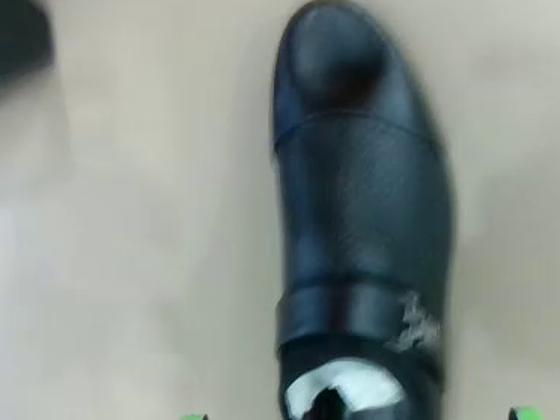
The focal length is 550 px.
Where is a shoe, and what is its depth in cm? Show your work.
Location: (363, 175)
Edges: (285, 278), (447, 274)
Apparent size = √((447 − 285)² + (278 − 274)²) = 162 px
Actual size ≈ 7.8 cm
Depth = focal length × actual size / apparent size = 550 × 7.8 / 162 = 26.5 cm
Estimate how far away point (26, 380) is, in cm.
39.2
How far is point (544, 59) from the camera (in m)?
0.256
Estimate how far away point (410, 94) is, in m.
0.251
